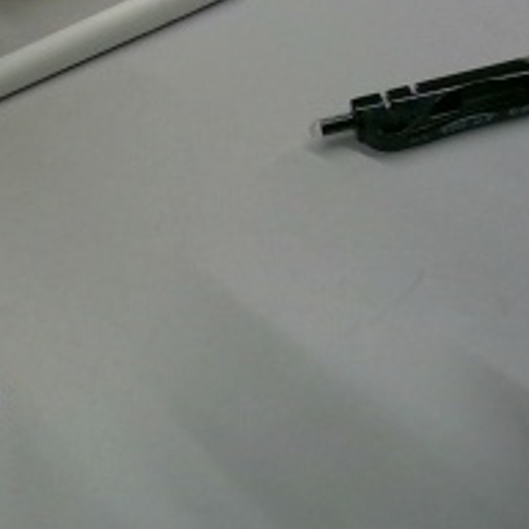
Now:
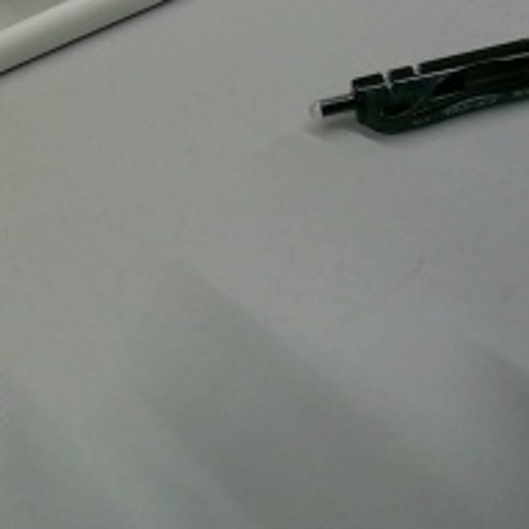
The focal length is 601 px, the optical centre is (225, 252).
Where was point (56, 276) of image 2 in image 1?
[63, 293]
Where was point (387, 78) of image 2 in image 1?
[385, 98]
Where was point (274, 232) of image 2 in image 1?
[275, 249]
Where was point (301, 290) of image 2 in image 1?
[302, 305]
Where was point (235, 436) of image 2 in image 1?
[238, 449]
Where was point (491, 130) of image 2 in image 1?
[487, 148]
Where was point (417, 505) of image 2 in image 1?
[417, 516]
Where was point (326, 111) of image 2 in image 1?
[326, 130]
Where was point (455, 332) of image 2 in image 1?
[454, 345]
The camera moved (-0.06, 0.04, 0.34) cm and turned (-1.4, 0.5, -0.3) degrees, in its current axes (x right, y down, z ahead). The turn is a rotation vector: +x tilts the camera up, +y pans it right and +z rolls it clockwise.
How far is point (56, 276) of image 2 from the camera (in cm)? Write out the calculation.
In image 1: (63, 293)
Lens distortion: small
Without the rotation = (63, 293) rotated by (1.4, -0.5, 0.3) degrees = (57, 277)
Shift in x = 57 − 56 = 1 px, too small to triangulate
Depth ≈ 15.4 cm
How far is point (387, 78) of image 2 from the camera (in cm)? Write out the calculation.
In image 1: (385, 98)
Lens distortion: small
Without the rotation = (385, 98) rotated by (1.4, -0.5, 0.3) degrees = (381, 83)
Shift in x = 381 − 387 = -6 px, too small to triangulate
Depth ≈ 15.2 cm
